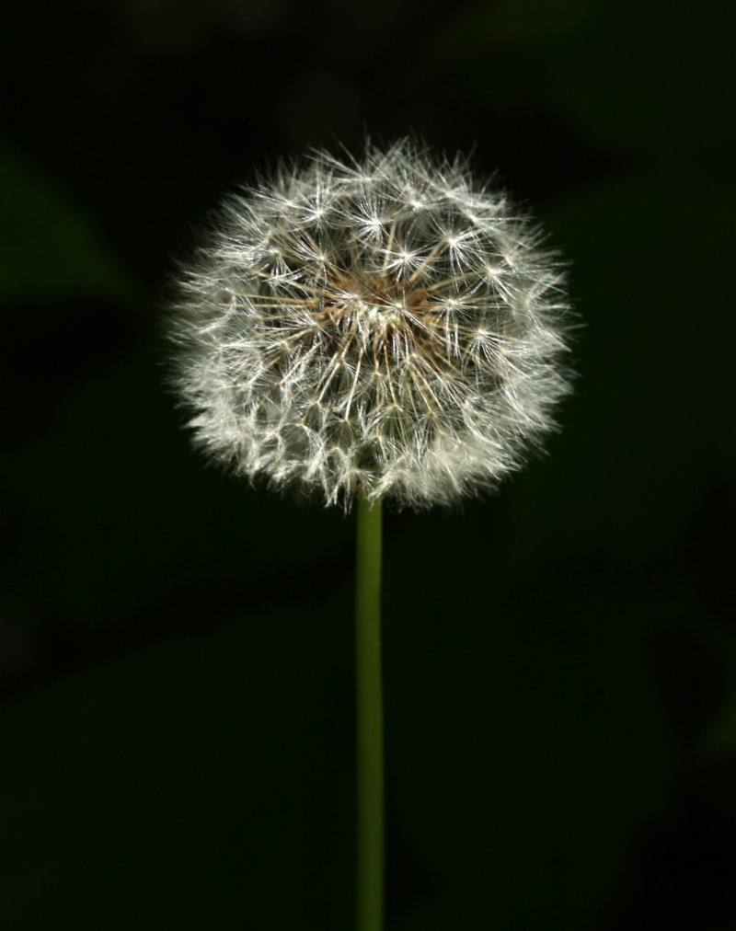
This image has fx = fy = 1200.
The physical width of the white dandelion seed comes out to 4.4 cm.
Judging by eye, the white dandelion seed is 12.6 cm from the camera.
